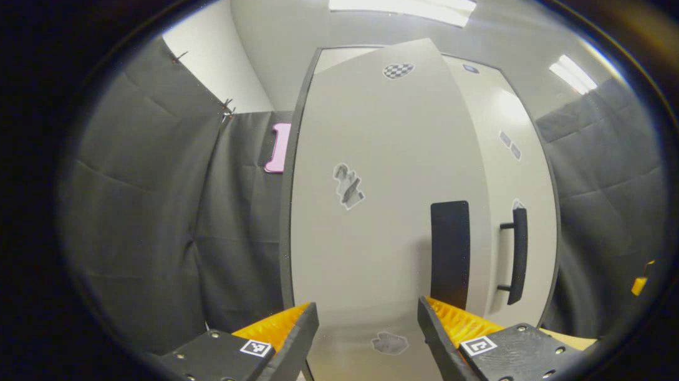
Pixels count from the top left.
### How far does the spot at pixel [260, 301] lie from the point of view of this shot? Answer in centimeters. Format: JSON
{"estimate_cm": 71}

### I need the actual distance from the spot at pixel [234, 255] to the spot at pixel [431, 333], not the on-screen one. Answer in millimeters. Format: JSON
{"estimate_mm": 888}

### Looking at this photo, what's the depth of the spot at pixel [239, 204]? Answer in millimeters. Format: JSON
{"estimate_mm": 850}

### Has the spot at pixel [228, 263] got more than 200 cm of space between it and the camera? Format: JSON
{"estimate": false}

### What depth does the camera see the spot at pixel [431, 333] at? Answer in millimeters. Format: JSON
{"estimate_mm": 78}

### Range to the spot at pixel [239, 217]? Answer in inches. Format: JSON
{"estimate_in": 33}

